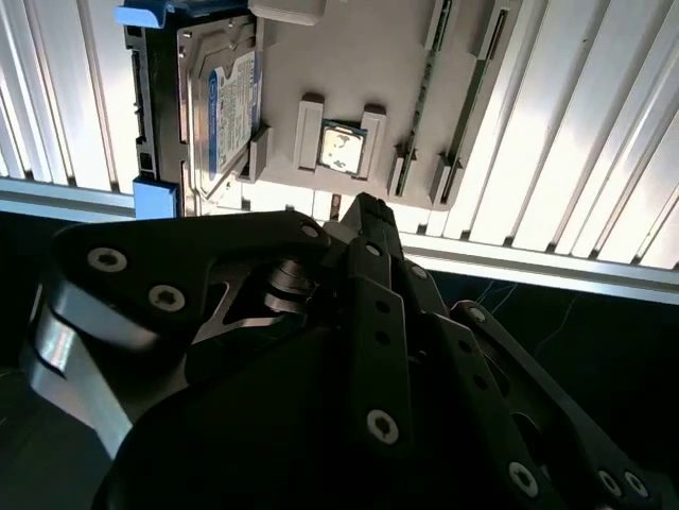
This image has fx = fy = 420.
### How distant is the surface at (56,319) from the surface at (215,310)? No need to be exact.
3 centimetres

### Is it the case that the surface at (518,78) lies farther from the camera than the surface at (215,310)?
a) Yes b) No
a)

### How far does the camera sit from the surface at (183,244)?
a) 13 centimetres b) 9 centimetres
b)

### Is the surface at (484,288) or is the surface at (56,319) the farther one from the camera?
a) the surface at (56,319) b) the surface at (484,288)
b)

### whats closer to the camera the surface at (464,323) or the surface at (134,36)
a) the surface at (464,323) b) the surface at (134,36)
a)

